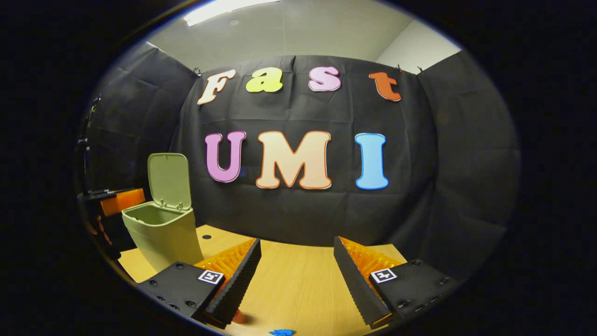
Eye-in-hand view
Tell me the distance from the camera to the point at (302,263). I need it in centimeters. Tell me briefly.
Around 54.0 centimeters.
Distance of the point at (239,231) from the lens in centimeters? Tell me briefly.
It's roughly 76.0 centimeters from the lens.
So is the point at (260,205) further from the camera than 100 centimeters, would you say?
Nope
